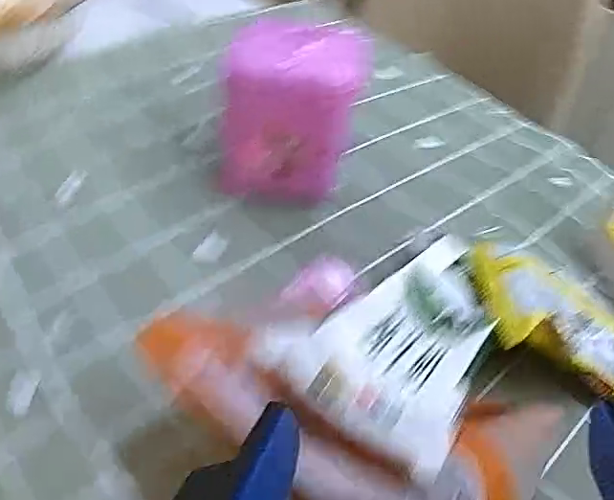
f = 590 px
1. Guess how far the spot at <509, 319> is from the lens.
about 25 cm
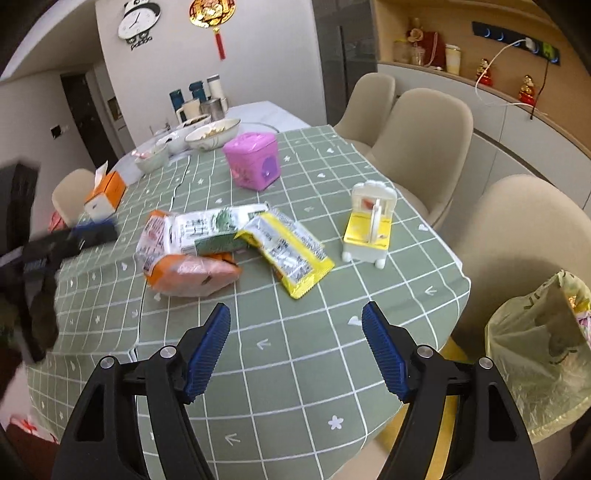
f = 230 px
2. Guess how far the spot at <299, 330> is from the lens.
about 23 cm
